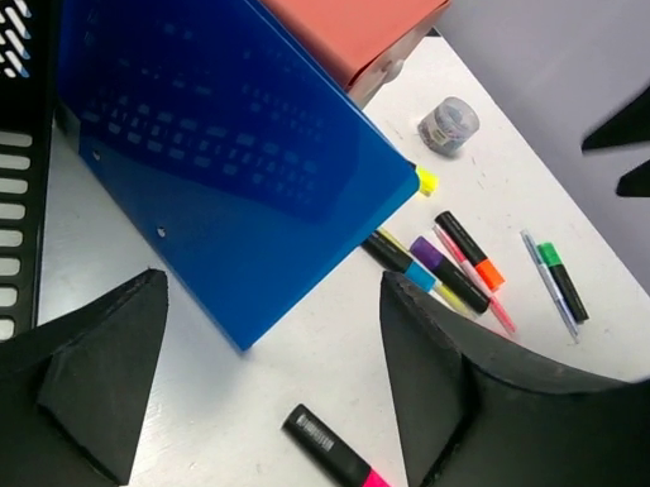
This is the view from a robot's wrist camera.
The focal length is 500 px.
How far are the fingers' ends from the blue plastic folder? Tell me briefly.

The blue plastic folder is located 0.170 metres from the end effector's fingertips.

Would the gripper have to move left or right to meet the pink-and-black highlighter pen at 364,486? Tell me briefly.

Horizontally, the pink-and-black highlighter pen at 364,486 is offset from the gripper to the right.

